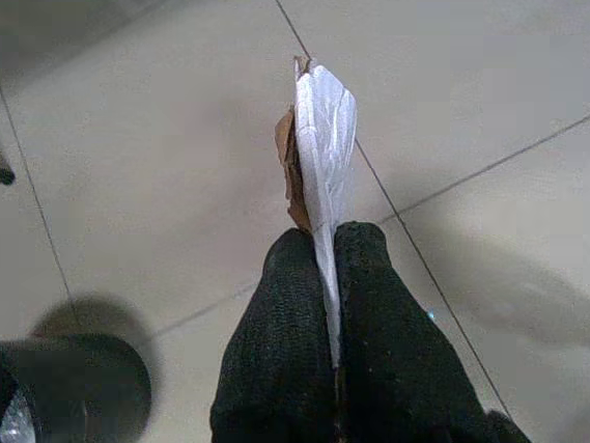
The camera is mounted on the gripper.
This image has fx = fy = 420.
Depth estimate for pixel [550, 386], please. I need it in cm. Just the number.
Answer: 58.0
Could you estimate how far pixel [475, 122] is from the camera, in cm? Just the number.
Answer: 63.8
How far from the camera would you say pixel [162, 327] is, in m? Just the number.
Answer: 0.680
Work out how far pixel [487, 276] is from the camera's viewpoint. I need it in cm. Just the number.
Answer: 61.2
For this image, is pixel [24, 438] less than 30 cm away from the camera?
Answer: No
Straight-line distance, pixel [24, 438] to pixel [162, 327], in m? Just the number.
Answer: 0.239
